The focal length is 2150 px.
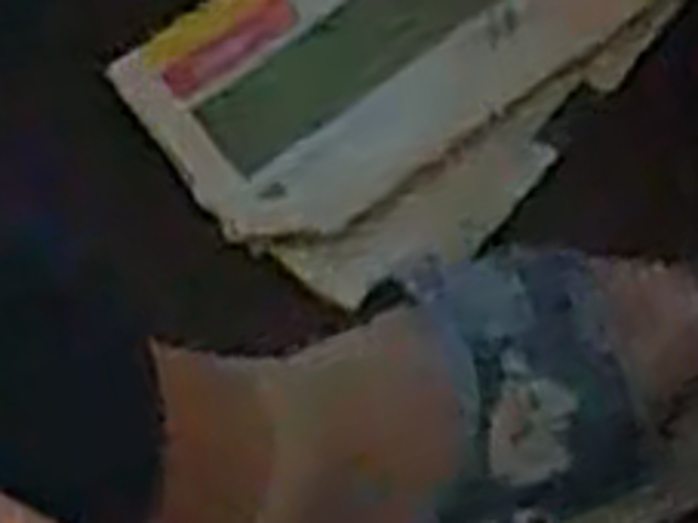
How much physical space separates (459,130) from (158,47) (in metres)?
0.121

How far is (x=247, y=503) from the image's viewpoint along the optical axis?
700 millimetres

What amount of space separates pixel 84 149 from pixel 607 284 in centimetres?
21.8

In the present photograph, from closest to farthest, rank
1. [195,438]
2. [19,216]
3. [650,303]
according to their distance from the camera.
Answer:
1. [195,438]
2. [650,303]
3. [19,216]

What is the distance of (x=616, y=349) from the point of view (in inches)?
29.31

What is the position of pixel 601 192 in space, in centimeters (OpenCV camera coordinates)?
(9.9, -2.7, 84.1)

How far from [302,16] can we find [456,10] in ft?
0.199

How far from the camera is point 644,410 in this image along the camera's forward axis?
751 mm

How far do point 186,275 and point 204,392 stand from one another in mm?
147

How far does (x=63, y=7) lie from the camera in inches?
37.68

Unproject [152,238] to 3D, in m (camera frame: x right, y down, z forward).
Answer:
(-0.074, -0.009, 0.826)

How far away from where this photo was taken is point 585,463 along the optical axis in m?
0.748

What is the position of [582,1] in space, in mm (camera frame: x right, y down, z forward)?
(93, -104, 852)

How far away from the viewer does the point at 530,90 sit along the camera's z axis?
839 mm

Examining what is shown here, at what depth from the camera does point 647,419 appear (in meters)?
0.751

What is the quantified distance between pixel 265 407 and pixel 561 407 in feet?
0.360

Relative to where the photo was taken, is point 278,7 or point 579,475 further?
point 278,7

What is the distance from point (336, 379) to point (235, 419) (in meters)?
0.037

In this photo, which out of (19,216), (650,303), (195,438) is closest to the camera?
(195,438)

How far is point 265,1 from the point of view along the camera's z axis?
0.845m

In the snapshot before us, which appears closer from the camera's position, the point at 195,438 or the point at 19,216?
the point at 195,438

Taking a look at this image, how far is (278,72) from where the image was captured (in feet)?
2.750
